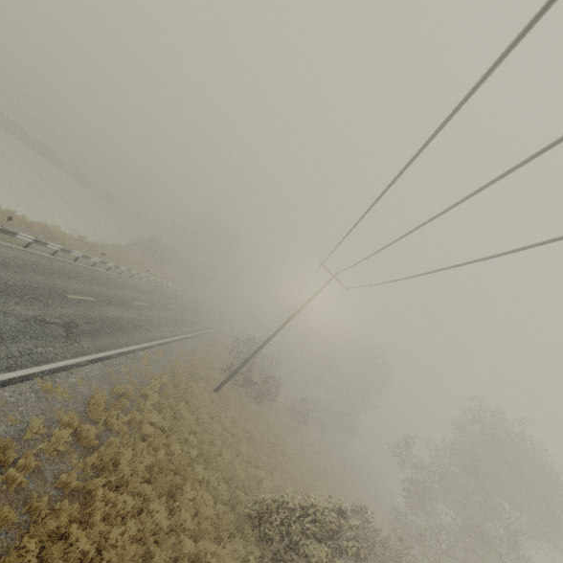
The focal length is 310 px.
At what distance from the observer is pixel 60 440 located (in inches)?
322

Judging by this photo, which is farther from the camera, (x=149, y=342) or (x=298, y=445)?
(x=298, y=445)

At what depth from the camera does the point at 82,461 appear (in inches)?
336

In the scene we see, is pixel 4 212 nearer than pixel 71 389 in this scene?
No

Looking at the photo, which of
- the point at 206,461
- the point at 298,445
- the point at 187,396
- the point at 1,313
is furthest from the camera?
the point at 298,445

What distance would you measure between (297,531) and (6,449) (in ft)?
32.7

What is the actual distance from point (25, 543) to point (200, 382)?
47.3 ft

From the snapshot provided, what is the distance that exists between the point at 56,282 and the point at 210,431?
35.3 ft

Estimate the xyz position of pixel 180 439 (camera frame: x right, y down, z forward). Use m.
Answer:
(-4.29, 6.67, 13.20)

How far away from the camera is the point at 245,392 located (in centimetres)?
2837

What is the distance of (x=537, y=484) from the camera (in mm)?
20835

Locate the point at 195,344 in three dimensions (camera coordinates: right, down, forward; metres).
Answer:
(-7.82, 5.70, 28.10)

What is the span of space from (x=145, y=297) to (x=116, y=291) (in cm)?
466

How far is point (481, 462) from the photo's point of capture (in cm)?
2130

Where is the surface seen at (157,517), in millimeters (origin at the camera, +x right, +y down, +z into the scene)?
(-3470, 6589, 8763)

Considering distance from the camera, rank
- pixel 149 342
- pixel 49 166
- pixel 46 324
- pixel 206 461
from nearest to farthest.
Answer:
pixel 46 324 < pixel 206 461 < pixel 149 342 < pixel 49 166

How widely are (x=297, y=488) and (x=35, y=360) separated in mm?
16421

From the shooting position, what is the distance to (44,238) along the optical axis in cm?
1913

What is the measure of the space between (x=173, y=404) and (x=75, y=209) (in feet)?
101

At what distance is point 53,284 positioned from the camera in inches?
582

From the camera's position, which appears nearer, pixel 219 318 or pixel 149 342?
pixel 149 342
